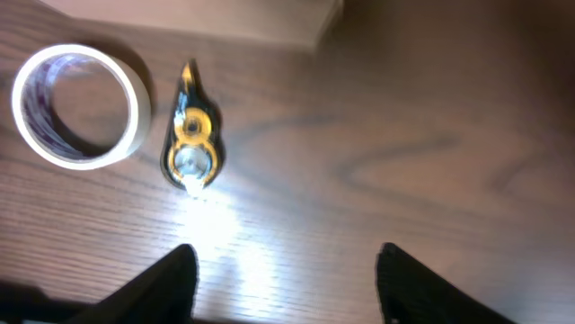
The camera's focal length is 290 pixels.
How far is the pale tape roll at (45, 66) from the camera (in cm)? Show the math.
Real size ≈ 9.0 cm
Edge pixels: (80, 45), (80, 169)
Apparent size = 169 − 45 = 124 px
Distance = focal length × real size ÷ apparent size = 290 × 9.0 ÷ 124 = 21.0 cm
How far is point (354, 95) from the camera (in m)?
0.24
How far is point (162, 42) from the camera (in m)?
0.23
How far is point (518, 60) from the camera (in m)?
0.24
